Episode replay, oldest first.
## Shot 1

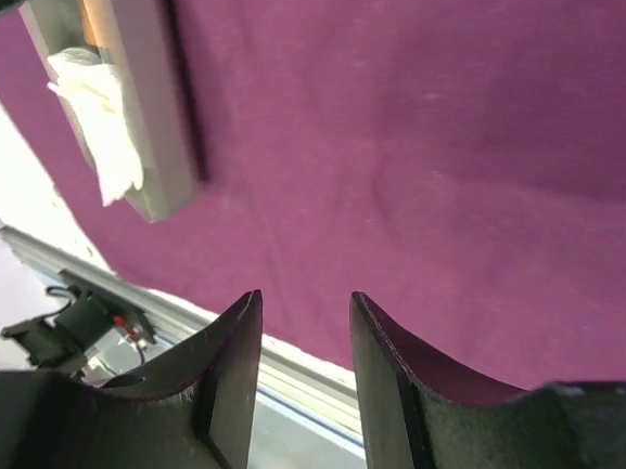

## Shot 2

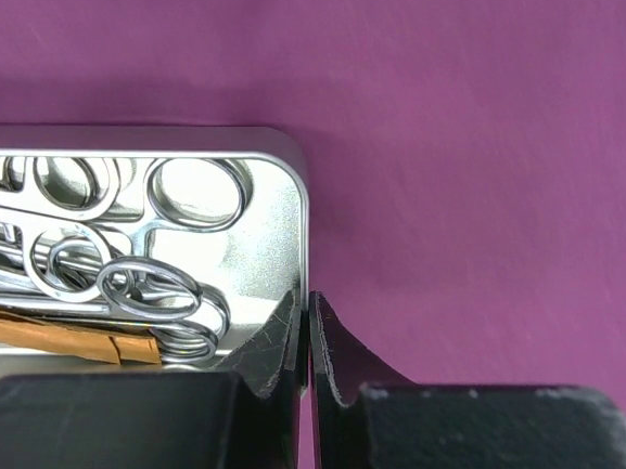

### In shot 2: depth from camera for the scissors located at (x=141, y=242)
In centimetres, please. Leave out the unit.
13.3

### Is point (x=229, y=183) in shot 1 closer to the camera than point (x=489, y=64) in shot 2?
no

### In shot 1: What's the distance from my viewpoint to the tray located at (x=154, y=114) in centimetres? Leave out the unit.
21.9

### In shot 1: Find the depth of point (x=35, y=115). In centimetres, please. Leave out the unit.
36.0

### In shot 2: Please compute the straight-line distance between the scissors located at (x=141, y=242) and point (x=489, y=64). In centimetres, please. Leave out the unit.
11.8

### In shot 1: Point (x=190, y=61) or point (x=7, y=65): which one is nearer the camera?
point (x=190, y=61)

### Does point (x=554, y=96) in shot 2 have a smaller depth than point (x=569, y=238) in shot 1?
yes

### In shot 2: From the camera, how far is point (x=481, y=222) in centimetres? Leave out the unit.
15.4

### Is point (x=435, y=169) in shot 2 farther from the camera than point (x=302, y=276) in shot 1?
no

